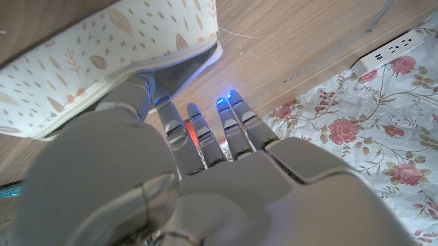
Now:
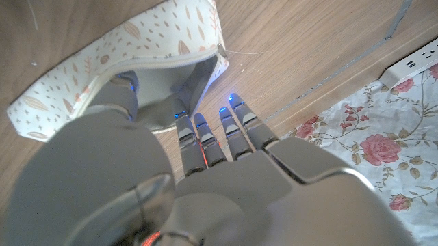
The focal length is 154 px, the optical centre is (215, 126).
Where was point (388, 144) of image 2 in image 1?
[350, 127]
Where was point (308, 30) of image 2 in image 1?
[308, 17]
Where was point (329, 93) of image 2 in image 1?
[310, 79]
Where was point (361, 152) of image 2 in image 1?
[329, 133]
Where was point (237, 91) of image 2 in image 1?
[232, 74]
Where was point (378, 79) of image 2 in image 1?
[350, 68]
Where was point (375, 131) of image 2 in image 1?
[341, 115]
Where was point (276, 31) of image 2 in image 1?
[280, 15]
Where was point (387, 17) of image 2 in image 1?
[372, 11]
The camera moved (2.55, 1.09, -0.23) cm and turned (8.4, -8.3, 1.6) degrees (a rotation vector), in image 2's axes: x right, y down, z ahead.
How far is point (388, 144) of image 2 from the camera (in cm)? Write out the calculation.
Match in image 1: (350, 127)
Lens distortion: small
With the camera's turn undone = (350, 127) rotated by (-8.4, 8.3, -1.6) degrees = (398, 147)
Parallax in x = 398 - 388 = 10 px
Pixels from centre = 398 - 215 = 183 px
Depth = (focal length · move right - pixels from centre · move ahead) / parallax = (154 · 2.55 - 183 · (-0.23)) / 10 = (392.7 - (-42.09)) / 10 = 434.79 / 10 = 43.5 cm
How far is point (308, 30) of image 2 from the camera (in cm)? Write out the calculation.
Match in image 1: (308, 17)
Lens distortion: small, but non-square pixels can throw off triangulation
Depth by eye ≈ 20.6 cm
